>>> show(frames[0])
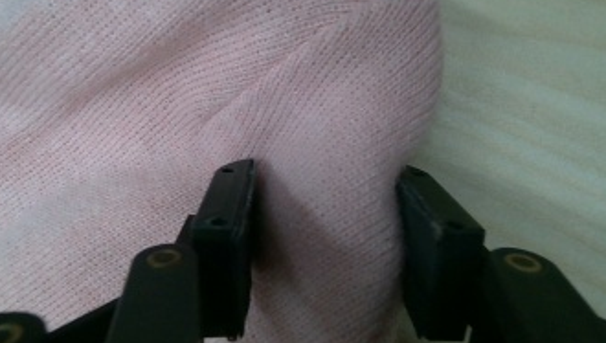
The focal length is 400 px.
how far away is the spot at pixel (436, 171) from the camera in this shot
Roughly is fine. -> 0.12 m
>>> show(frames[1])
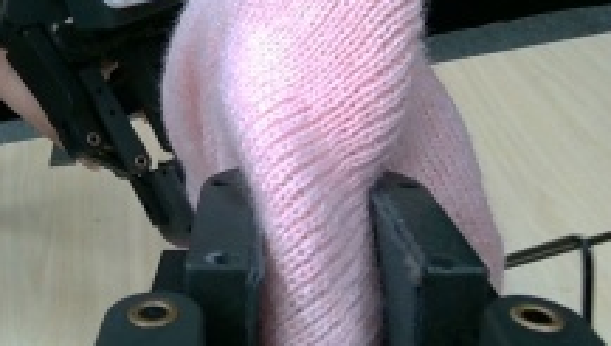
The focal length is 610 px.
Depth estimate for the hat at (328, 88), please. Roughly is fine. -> 0.09 m
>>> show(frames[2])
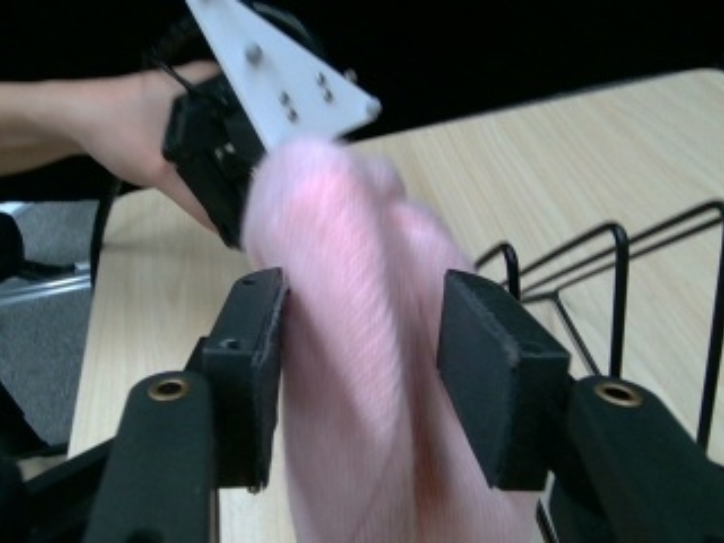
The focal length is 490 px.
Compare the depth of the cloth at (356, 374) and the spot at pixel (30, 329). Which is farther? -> The spot at pixel (30, 329)
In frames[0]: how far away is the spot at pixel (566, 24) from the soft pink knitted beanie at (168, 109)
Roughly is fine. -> 0.11 m
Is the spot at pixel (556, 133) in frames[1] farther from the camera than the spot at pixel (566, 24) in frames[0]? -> Yes
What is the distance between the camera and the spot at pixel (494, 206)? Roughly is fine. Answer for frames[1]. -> 0.44 m
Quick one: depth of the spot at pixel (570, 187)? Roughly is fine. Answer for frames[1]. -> 0.45 m
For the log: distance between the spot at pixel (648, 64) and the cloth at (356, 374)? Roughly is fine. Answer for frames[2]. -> 1.45 m
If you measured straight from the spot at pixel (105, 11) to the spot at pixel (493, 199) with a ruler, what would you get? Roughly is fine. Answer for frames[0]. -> 0.12 m
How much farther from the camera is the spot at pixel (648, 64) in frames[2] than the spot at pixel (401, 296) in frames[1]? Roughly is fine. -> 1.17 m
